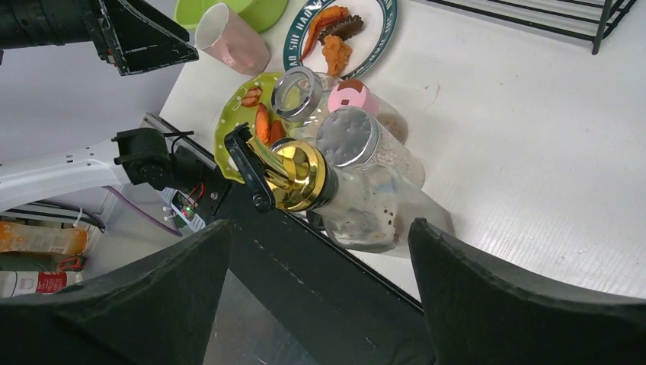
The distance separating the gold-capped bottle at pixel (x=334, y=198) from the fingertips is 30 millimetres.
